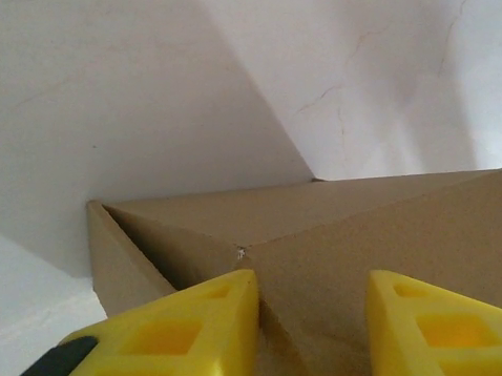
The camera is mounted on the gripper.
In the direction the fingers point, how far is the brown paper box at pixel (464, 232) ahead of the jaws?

About 4.8 centimetres.

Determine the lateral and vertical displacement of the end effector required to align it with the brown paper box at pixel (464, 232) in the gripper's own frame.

Move 5.5 centimetres right and 2.1 centimetres down.

